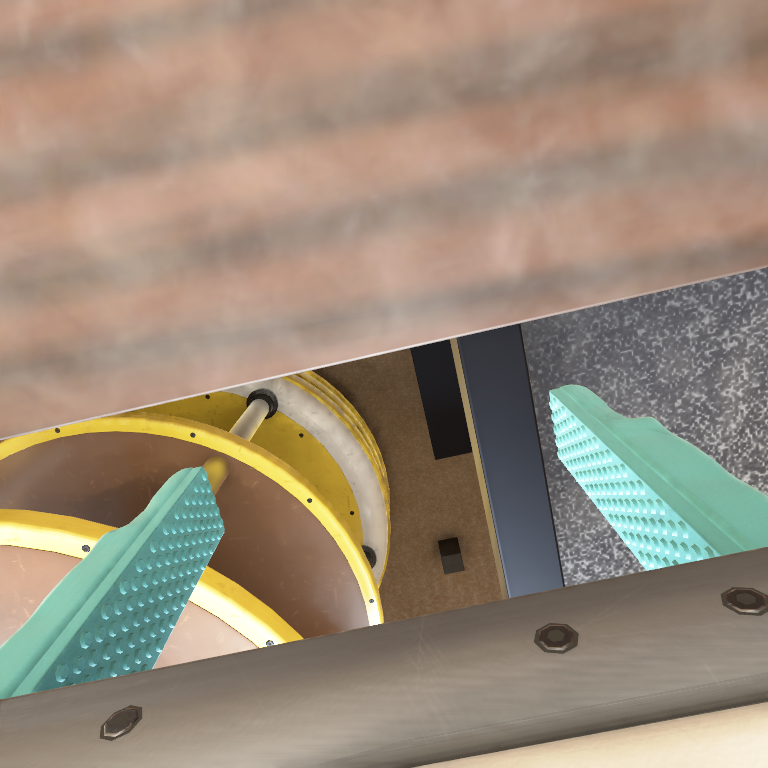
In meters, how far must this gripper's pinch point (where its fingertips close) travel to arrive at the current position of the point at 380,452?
0.85

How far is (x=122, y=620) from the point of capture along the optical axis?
12.2cm

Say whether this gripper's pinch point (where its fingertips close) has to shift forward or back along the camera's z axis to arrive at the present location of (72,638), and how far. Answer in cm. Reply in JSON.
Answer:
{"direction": "back", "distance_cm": 7.8}

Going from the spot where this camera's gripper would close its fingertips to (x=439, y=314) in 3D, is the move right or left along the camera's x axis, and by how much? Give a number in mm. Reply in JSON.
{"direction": "right", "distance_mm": 28}

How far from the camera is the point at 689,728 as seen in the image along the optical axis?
0.05 m

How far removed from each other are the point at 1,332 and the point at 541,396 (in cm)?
39.0

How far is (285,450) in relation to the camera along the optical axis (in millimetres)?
883

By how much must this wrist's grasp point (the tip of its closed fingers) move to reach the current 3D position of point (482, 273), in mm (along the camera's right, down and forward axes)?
(47, -77, 88)

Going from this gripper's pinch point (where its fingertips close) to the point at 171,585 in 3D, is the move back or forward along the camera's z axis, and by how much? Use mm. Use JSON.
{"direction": "back", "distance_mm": 39}

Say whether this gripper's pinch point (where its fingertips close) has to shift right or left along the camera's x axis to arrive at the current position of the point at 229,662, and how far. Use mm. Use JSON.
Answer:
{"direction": "left", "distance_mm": 19}

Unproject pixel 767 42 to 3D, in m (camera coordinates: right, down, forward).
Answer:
(0.165, -0.147, 0.247)

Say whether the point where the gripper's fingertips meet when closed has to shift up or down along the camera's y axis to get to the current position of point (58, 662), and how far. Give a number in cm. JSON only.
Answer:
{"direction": "down", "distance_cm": 2.4}

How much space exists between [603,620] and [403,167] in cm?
23.3

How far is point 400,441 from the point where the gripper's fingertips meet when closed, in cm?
91.3

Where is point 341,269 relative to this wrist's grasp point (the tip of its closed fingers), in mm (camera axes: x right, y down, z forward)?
(-19, -79, 88)

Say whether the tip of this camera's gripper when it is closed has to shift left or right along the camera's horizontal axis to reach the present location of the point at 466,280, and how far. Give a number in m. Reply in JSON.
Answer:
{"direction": "right", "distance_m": 0.040}

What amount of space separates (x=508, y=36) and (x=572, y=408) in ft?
0.59

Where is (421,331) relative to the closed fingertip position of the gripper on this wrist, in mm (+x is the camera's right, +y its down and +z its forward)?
(19, -51, 96)

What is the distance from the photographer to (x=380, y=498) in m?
0.92

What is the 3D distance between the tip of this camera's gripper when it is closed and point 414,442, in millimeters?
915
